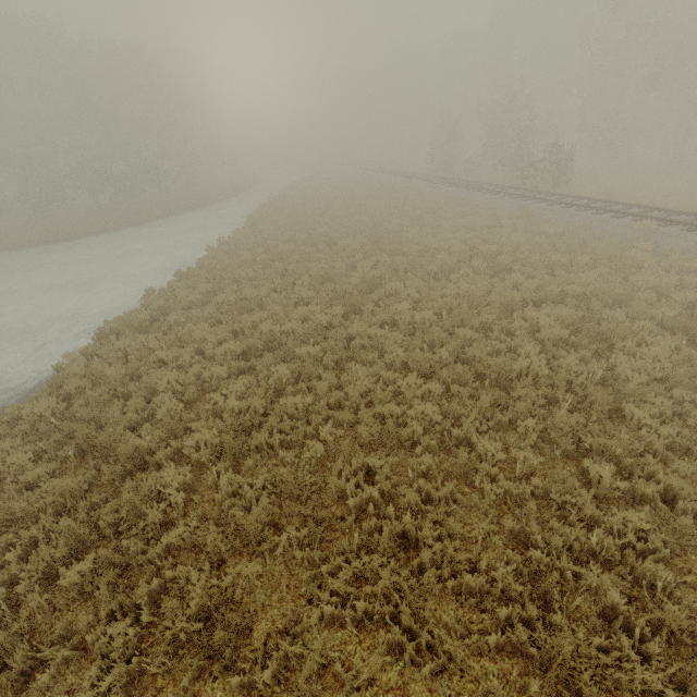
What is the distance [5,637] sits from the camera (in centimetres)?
417

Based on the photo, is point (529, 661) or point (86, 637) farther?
point (86, 637)

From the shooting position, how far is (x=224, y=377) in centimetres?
888

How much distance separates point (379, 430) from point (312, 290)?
780 centimetres

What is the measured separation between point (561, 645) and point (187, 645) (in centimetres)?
426

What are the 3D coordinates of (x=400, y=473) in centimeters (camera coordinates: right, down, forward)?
(90, 216, 605)

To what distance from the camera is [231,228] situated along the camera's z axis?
85.1ft

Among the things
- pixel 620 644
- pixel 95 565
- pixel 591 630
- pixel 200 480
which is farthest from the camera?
pixel 200 480

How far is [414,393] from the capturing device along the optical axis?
7.09 meters

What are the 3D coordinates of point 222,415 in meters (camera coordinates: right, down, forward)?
(-2.60, 1.38, 7.20)

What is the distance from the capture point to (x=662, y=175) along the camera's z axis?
972 inches

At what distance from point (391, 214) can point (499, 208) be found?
6.50 metres

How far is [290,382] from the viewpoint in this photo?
323 inches

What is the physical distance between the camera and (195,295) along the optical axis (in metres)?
12.8

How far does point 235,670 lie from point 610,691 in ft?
13.1

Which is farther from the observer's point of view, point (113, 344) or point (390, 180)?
point (390, 180)

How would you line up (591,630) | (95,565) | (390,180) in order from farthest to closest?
(390,180) > (95,565) > (591,630)

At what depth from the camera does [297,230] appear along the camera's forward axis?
67.8 ft

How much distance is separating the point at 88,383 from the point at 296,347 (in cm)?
577

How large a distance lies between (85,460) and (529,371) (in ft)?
30.6

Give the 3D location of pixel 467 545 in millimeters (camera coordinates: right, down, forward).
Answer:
(1684, 2776, 4922)

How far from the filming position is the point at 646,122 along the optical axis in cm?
2727
